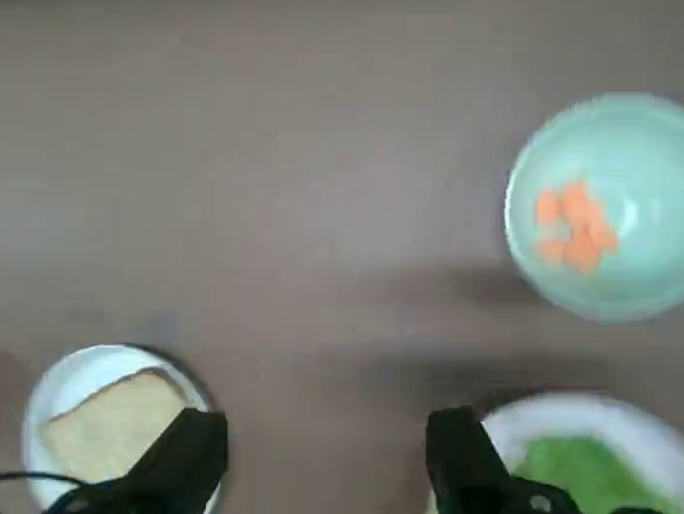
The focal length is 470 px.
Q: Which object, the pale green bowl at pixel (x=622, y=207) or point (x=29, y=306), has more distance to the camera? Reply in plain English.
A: Of the pale green bowl at pixel (x=622, y=207) and point (x=29, y=306), the one farther from the camera is point (x=29, y=306).
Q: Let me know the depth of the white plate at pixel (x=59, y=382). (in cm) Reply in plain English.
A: In camera coordinates, the white plate at pixel (x=59, y=382) has a depth of 41.3 cm.
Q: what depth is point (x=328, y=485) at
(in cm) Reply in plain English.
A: From the lens, point (x=328, y=485) is about 36.6 cm away.
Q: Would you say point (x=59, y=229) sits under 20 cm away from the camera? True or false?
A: False
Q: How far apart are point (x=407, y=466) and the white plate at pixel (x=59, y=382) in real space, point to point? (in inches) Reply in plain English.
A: Going straight from point (x=407, y=466) to the white plate at pixel (x=59, y=382) covers 12.1 in.
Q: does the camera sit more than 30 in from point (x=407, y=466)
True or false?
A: False
